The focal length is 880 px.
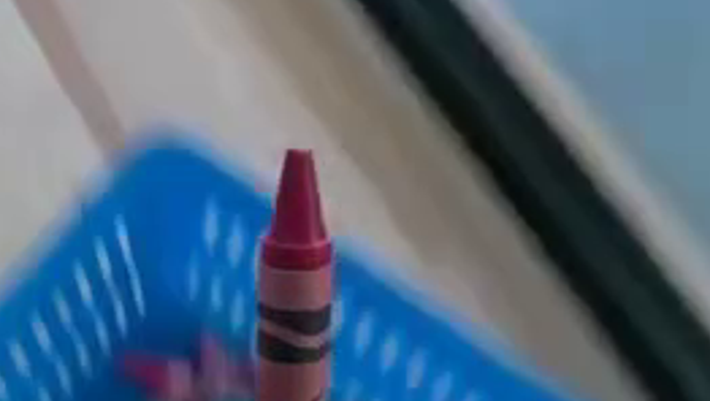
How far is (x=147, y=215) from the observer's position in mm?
194

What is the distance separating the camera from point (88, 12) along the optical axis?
0.888 ft

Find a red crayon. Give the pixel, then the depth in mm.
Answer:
(288,318), 98 mm

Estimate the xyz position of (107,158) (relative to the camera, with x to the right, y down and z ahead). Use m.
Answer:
(-0.072, -0.012, 0.249)

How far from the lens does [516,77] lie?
281 millimetres

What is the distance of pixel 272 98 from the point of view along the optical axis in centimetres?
27.1

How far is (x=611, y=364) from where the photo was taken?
0.841ft

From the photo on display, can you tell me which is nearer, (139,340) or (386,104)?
(139,340)

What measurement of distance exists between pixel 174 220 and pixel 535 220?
0.116 meters

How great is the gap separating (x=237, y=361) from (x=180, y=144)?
0.059 m

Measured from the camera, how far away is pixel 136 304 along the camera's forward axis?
21.0 cm

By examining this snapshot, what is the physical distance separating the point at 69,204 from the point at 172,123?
0.040 metres

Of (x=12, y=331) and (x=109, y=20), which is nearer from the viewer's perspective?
(x=12, y=331)

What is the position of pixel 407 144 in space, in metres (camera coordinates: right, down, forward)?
(0.015, -0.016, 0.275)

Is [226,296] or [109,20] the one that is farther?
[109,20]

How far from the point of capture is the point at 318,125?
27.1 centimetres

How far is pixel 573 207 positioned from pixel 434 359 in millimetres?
91

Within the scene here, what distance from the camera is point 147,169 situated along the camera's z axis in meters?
0.188
